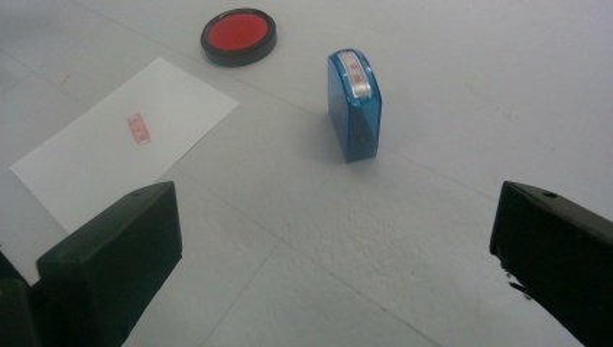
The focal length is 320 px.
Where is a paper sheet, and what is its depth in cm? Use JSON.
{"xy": [113, 151], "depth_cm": 23.9}
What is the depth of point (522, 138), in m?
0.211
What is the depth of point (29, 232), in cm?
21.1
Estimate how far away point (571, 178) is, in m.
0.192
